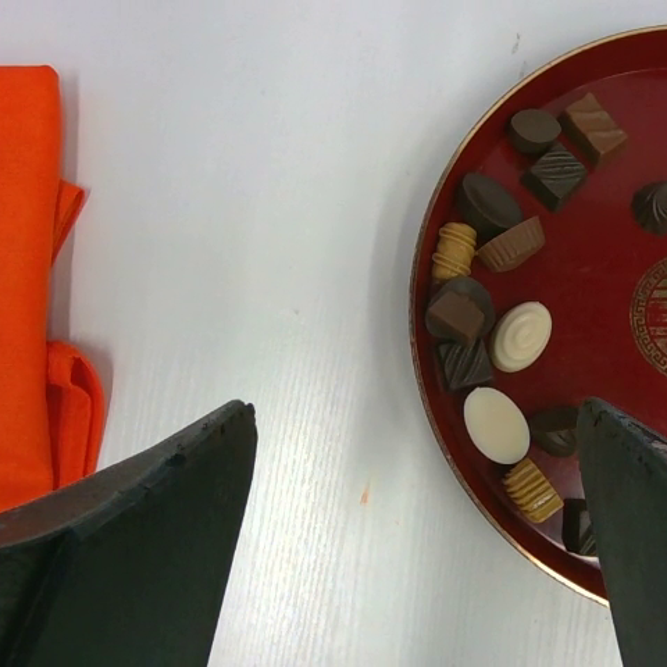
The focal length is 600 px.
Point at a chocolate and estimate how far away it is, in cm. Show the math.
Position in the image: (557, 173)
Edge pixels: (537, 195), (575, 157)
Span in the image = √((575 − 537)² + (195 − 157)²) = 54 px
True span ≈ 2.8 cm
Depth = focal length × true span ÷ span in the image = 600 × 2.8 ÷ 54 = 31.1 cm
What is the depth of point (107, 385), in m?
0.31
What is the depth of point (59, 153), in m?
0.31
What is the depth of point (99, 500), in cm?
8.5
